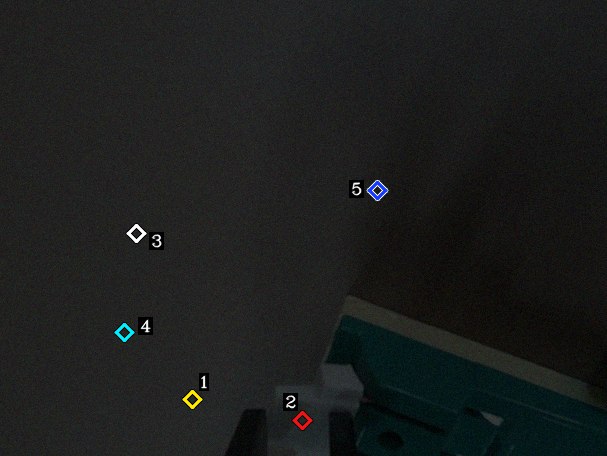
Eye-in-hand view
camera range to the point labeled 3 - 20.8 centimeters
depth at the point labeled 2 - 15.1 centimeters
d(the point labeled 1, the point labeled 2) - 9.5 centimeters
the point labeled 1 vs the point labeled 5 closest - The point labeled 5
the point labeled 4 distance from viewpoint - 22.5 centimeters
